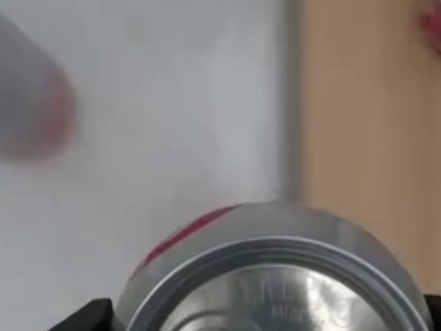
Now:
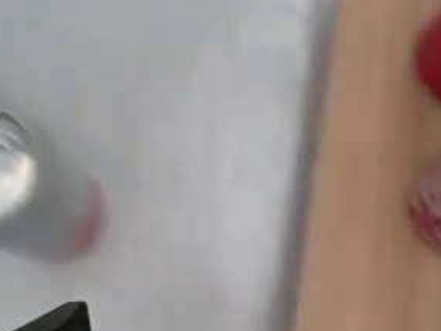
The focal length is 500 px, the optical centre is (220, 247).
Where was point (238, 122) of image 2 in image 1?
out of view
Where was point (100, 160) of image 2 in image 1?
[58, 41]
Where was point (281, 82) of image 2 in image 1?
out of view
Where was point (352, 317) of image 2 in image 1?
[369, 167]
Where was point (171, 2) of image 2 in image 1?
out of view
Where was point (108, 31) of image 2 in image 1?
out of view
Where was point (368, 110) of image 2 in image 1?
out of view
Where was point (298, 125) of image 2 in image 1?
out of view
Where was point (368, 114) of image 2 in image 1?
out of view
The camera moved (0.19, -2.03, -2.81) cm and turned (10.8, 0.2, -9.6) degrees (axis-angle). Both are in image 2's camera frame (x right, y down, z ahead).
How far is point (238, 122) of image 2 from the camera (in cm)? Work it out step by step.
Match in image 1: out of view, so can't triangulate
Depth ≈ 35.2 cm
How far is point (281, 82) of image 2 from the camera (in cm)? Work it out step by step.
Match in image 1: out of view, so can't triangulate
Depth ≈ 35.5 cm
